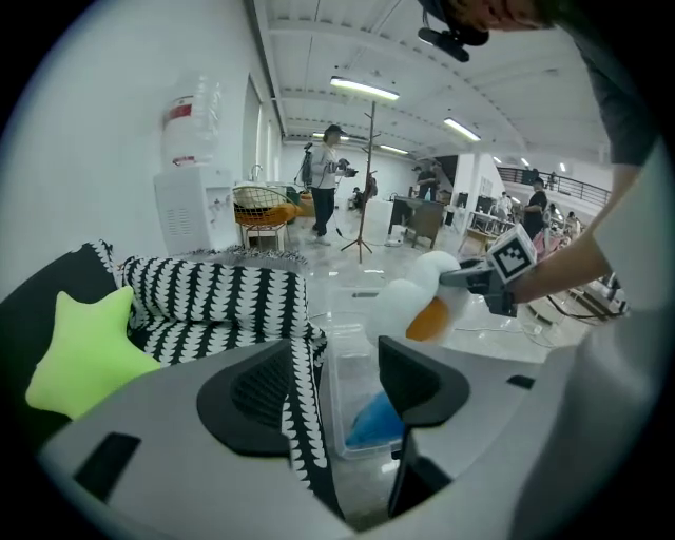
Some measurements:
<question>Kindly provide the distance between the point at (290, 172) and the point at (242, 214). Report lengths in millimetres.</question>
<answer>5008 mm</answer>
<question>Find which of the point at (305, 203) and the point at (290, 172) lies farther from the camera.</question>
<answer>the point at (290, 172)</answer>
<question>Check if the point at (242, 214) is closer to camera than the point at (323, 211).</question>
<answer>yes</answer>
